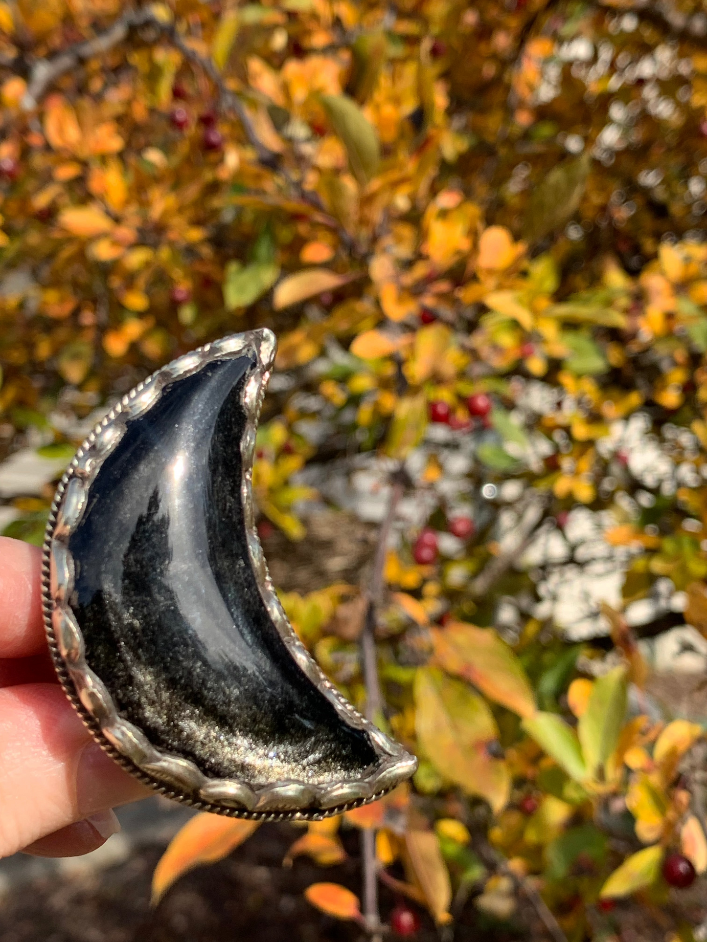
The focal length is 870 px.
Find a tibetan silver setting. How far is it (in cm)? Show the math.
Pixel: (96, 691)
Endpoints: (123, 398), (258, 820)
Size in the image = √((258 - 123)² + (820 - 398)²) = 443 px
Real size ≈ 5.6 cm
Distance = focal length · real size / size in the image = 870 · 5.6 / 443 = 11.0 cm
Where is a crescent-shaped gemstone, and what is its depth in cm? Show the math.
Pixel: (195, 606)
Endpoints: (127, 395), (259, 817)
Size in the image = √((259 - 127)² + (817 - 395)²) = 442 px
Real size ≈ 5.6 cm
Distance = focal length · real size / size in the image = 870 · 5.6 / 442 = 11.0 cm
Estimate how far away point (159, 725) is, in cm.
10.7
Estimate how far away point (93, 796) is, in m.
0.115
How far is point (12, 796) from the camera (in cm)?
10.9
